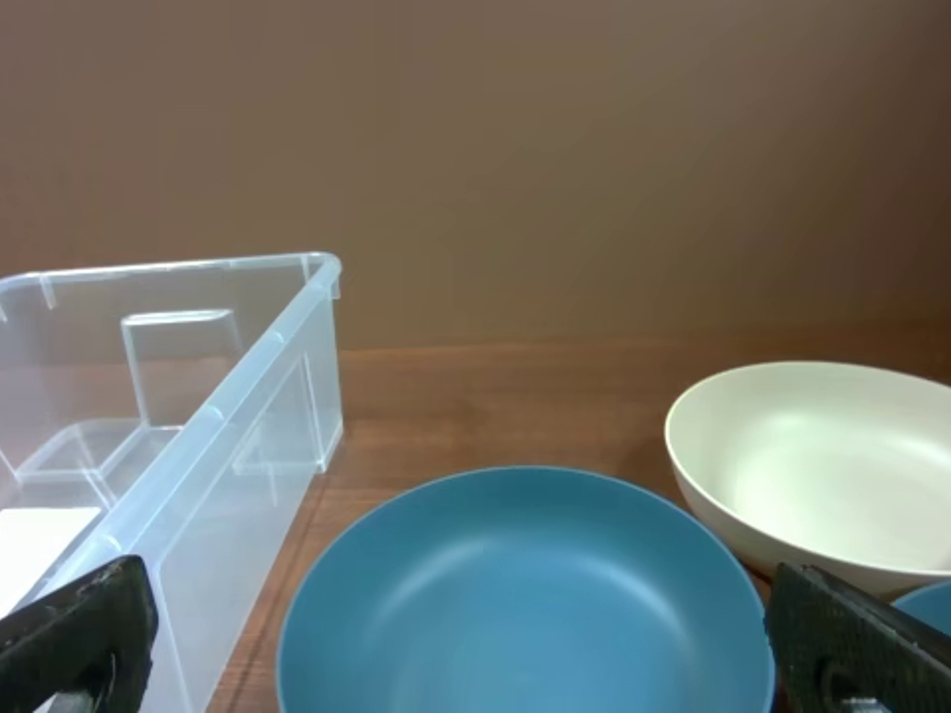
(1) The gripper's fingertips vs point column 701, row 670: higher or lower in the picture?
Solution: higher
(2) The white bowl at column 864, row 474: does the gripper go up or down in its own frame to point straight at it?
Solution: down
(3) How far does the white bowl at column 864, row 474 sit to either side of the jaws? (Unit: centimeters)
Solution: 24.3 cm right
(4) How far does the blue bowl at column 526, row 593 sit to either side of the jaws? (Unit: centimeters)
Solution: 2.4 cm right
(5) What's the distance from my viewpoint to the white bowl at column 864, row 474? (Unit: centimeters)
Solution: ~40.4 cm
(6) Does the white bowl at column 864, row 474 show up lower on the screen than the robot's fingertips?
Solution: no
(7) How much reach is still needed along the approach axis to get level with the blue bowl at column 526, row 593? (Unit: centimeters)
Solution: ~18.3 cm
